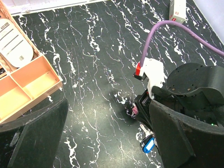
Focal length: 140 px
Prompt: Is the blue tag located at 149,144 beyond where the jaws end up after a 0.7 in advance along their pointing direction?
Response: Yes

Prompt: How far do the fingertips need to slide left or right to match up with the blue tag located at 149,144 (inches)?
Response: Right: 4.5 in

